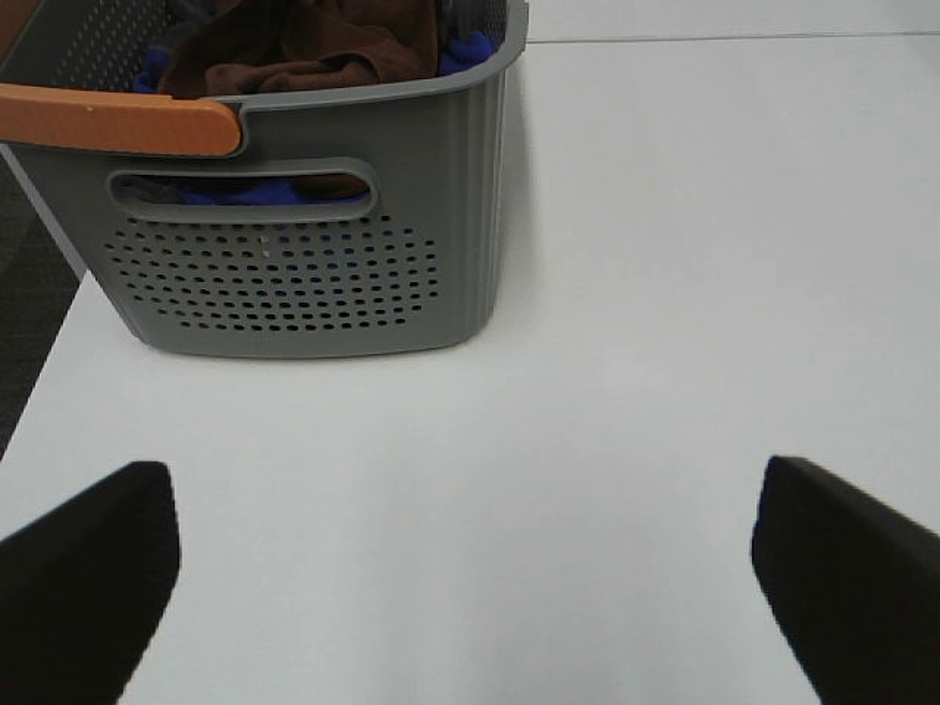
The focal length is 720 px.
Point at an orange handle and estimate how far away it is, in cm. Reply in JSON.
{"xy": [116, 119], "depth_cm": 29.4}
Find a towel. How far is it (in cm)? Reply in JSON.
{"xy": [301, 52], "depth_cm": 46.4}
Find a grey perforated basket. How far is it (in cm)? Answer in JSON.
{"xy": [316, 279], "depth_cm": 39.3}
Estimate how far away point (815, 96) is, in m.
0.63
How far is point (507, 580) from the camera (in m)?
0.36
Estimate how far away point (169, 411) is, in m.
0.43
